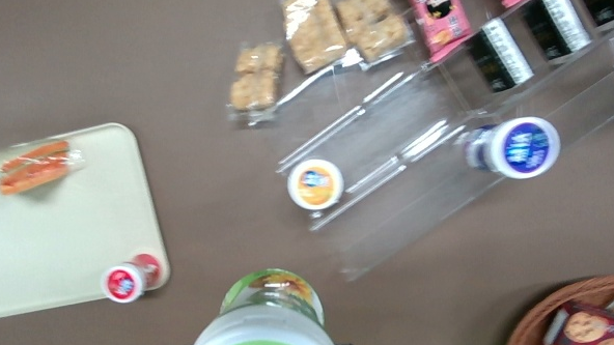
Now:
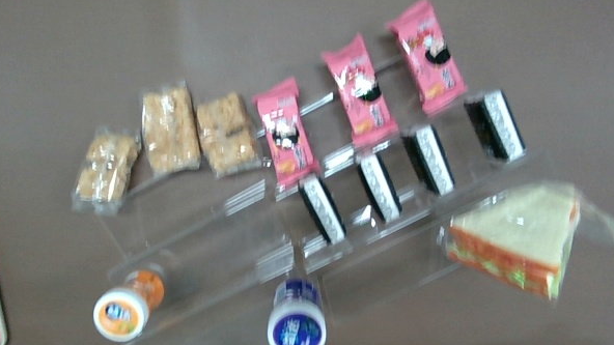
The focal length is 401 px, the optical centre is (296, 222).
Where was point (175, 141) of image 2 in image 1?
[322, 37]
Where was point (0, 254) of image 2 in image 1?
[158, 186]
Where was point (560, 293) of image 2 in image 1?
out of view
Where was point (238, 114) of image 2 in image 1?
[381, 0]
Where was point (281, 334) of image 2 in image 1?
[510, 149]
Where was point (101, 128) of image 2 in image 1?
[244, 44]
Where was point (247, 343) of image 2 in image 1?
[405, 244]
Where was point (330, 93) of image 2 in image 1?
out of view
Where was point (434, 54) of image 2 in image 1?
out of view
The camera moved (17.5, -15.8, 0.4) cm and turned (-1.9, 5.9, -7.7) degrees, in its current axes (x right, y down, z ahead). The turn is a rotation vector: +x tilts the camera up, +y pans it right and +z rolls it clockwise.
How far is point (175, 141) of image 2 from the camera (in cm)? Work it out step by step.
In image 1: (322, 37)
Lens distortion: small
Corrected for the turn = (322, 37) rotated by (1.9, -5.9, 7.7) degrees = (307, 24)
Parallax in x = 307 - 175 = 132 px
Pixels from centre = 307 - 296 = 11 px
Depth = (focal length * move right - pixels from centre * move ahead) / parallax = (401 * 17.5 - 11 * 0.4) / 132 = (7017.5 - 4.4) / 132 = 7013.1 / 132 = 53.1 cm
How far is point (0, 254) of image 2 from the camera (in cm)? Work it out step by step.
In image 1: (158, 186)
Lens distortion: small
Corrected for the turn = (158, 186) rotated by (1.9, -5.9, 7.7) degrees = (117, 149)
Parallax in x = 117 - 0 = 117 px
Pixels from centre = 117 - 296 = -179 px
Depth = (focal length * move right - pixels from centre * move ahead) / parallax = (401 * 17.5 - (-179) * 0.4) / 117 = (7017.5 - (-71.6)) / 117 = 7089.1 / 117 = 60.6 cm
